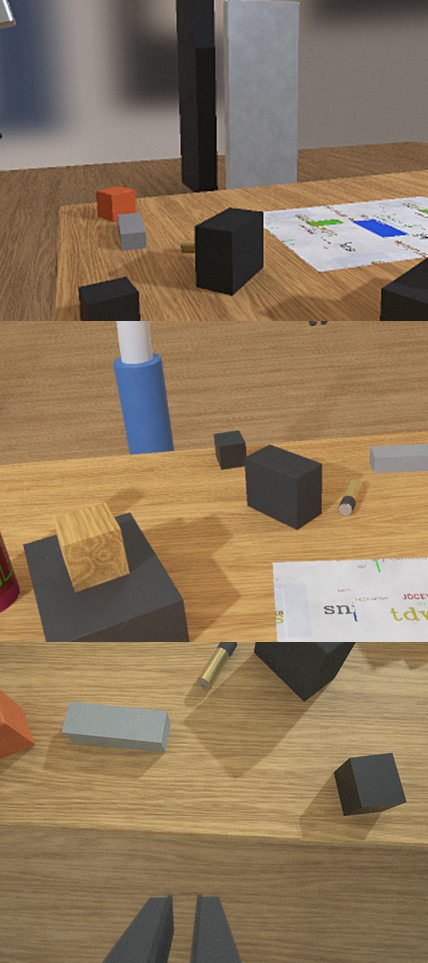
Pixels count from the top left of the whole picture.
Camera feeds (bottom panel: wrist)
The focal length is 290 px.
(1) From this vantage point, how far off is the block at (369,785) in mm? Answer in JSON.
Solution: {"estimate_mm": 205}
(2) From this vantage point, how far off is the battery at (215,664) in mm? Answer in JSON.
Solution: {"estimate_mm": 251}
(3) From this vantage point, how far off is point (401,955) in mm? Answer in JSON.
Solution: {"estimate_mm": 768}
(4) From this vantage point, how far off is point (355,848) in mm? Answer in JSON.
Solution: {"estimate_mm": 838}
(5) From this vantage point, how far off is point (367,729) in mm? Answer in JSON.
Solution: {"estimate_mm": 249}
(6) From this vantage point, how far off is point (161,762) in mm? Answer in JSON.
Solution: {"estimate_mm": 245}
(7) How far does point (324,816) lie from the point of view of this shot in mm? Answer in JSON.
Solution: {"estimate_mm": 231}
